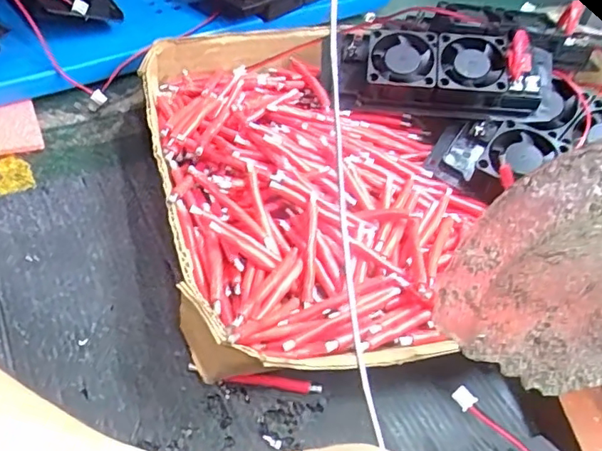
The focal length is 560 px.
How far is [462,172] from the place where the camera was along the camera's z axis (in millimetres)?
325

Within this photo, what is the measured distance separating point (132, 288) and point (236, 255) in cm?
5.9

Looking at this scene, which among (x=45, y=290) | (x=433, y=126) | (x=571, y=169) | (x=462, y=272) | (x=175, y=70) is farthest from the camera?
(x=175, y=70)

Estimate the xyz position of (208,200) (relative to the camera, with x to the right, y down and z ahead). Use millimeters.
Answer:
(-47, -12, 281)

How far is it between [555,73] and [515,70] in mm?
42

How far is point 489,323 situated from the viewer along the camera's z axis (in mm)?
208

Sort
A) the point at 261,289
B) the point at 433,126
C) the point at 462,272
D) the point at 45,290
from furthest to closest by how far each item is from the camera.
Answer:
the point at 433,126 > the point at 45,290 > the point at 261,289 > the point at 462,272

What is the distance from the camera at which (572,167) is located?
15.5 cm

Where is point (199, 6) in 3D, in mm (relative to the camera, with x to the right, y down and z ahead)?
(-77, -167, 426)

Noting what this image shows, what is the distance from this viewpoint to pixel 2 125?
0.350m

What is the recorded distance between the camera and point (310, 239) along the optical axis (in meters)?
0.278

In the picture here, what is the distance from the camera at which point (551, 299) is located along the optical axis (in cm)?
20.5

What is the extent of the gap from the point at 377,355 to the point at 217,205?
0.358 feet

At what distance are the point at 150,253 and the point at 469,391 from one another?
171mm

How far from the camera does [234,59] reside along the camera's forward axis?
0.379 m

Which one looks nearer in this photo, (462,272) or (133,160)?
(462,272)

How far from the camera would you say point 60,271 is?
28.1cm

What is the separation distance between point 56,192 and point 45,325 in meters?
0.087

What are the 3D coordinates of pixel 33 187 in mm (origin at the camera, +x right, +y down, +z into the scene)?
(-152, -22, 318)

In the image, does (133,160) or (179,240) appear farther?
(133,160)

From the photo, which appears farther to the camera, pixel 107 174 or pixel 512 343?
pixel 107 174

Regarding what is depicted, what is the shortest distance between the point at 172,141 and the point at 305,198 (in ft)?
0.260

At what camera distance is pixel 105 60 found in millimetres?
380
